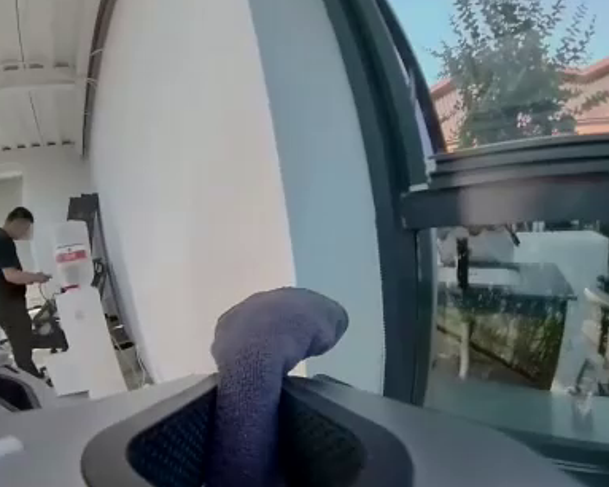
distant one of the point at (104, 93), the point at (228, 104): point at (104, 93)
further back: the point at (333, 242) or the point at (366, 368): point at (366, 368)
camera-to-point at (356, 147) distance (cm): 40.4
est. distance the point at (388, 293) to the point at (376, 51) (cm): 47.1
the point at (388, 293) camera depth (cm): 45.0
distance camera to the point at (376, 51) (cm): 41.7
